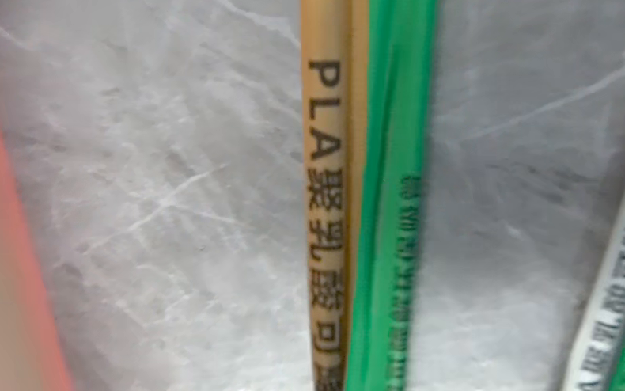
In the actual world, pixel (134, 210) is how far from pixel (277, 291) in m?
0.050 metres
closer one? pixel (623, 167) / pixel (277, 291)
Pixel (623, 167)
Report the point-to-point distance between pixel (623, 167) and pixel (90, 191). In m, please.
0.151 metres
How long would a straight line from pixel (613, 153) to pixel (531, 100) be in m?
0.023 metres
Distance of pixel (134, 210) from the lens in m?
0.166 metres
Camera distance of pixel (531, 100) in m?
0.130 metres
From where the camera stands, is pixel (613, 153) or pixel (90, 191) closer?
Pixel (613, 153)
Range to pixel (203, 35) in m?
0.151 metres
